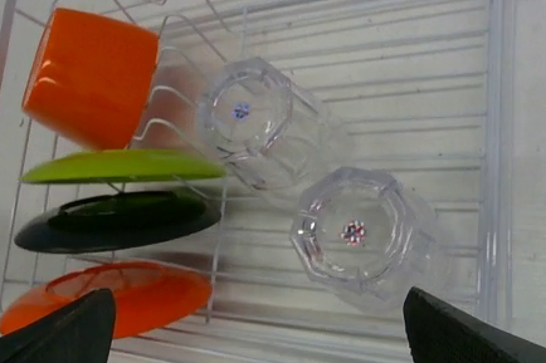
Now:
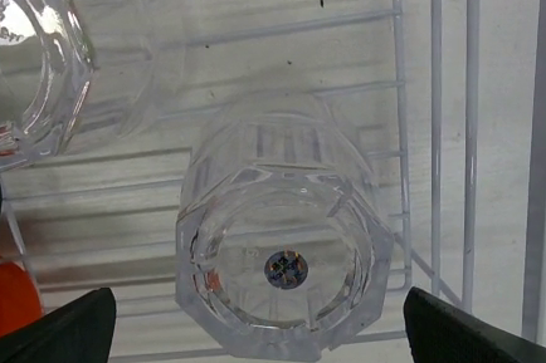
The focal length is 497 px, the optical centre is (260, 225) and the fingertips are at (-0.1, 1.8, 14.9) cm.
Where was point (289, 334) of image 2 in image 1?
[351, 275]
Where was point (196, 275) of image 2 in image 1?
[304, 223]
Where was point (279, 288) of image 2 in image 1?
[349, 243]
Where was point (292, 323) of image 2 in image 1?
[353, 267]
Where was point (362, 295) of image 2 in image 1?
[396, 264]
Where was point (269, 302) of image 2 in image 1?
[342, 253]
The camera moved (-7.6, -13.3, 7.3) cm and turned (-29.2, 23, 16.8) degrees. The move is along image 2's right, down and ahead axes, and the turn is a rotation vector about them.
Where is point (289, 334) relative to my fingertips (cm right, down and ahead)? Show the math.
Match in image 1: (351, 275)
Lens distortion: small
With the camera's turn undone = (351, 275) rotated by (29.2, -23, -16.8) degrees = (117, 8)
Shift in y = 8 − 334 = -326 px
Pixels from centre = 8 − 225 = -217 px
Depth = (focal length × move down − pixels from centre × move ahead) / shift = (497 × (-13.3) − (-217) × 7.3) / (-326) = (-6610.1 − (-1584.1)) / (-326) = -5026 / (-326) = 15.4 cm
Right of the camera = (x − centre x) × depth / focal length = (289 − 260) × 15.4 / 497 = 0.9 cm
Down from the camera = (y − centre y) × depth / focal length = (334 − 225) × 15.4 / 497 = 3.4 cm
Offset = (right, down, depth) − fingertips = (0.9, 3.4, 15.4) − (-0.1, 1.8, 14.9) = (1.0, 1.6, 0.5) cm
Between the fingers? maybe
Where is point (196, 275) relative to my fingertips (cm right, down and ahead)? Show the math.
Match in image 1: (304, 223)
Lens distortion: small
With the camera's turn undone = (304, 223) rotated by (29.2, -23, -16.8) degrees = (41, -45)
Shift in y = -45 − 275 = -320 px
Pixels from centre = -45 − 225 = -270 px
Depth = (focal length × move down − pixels from centre × move ahead) / shift = (497 × (-13.3) − (-270) × 7.3) / (-320) = (-6610.1 − (-1971)) / (-320) = -4639.1 / (-320) = 14.5 cm
Right of the camera = (x − centre x) × depth / focal length = (196 − 260) × 14.5 / 497 = -1.9 cm
Down from the camera = (y − centre y) × depth / focal length = (275 − 225) × 14.5 / 497 = 1.5 cm
Offset = (right, down, depth) − fingertips = (-1.9, 1.5, 14.5) − (-0.1, 1.8, 14.9) = (-1.8, -0.3, -0.4) cm
Between the fingers? yes
